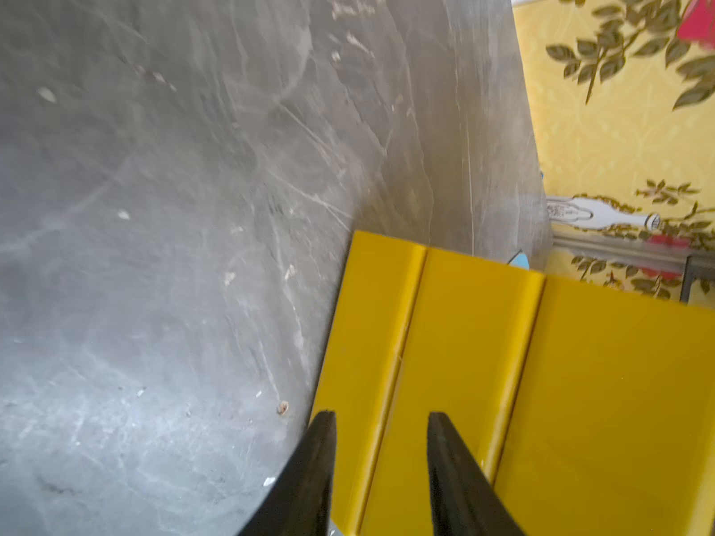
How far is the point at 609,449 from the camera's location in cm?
14.3

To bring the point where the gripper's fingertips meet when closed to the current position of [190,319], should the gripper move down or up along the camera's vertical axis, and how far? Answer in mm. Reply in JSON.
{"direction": "up", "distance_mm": 21}

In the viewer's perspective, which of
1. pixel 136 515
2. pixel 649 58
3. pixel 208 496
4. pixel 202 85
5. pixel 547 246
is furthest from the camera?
pixel 547 246

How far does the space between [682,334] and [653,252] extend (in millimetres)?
755

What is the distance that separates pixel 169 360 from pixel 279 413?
9.5 cm

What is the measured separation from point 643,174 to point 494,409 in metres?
0.61

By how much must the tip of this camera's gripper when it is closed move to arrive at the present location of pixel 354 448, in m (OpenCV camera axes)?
(-0.008, 0.075, 0.125)

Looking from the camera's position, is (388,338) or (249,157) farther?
(388,338)

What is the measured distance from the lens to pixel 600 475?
144 mm

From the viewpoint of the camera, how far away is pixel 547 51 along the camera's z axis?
41.9 centimetres

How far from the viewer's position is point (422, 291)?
7.97 inches

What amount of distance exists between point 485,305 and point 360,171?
14.0cm

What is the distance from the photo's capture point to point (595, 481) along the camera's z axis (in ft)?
0.48

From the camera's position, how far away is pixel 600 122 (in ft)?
1.55

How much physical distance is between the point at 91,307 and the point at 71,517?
0.10 meters

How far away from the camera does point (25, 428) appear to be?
0.465 feet

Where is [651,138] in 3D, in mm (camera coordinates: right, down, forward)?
(480, -198, 451)

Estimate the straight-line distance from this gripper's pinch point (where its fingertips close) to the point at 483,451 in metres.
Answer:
0.11

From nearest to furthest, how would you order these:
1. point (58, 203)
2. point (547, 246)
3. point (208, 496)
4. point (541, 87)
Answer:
point (58, 203)
point (208, 496)
point (541, 87)
point (547, 246)

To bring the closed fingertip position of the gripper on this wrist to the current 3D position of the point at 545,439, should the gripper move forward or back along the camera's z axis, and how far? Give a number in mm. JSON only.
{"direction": "forward", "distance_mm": 63}

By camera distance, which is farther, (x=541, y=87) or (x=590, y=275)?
(x=590, y=275)

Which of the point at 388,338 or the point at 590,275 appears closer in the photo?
the point at 388,338

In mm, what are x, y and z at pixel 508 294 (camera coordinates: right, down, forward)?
(89, 14, 169)

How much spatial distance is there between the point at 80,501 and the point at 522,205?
61.4cm

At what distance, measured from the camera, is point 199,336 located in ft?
0.60

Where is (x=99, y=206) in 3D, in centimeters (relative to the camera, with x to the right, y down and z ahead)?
(-11.6, -2.6, 14.2)

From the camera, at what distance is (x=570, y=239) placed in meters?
0.76
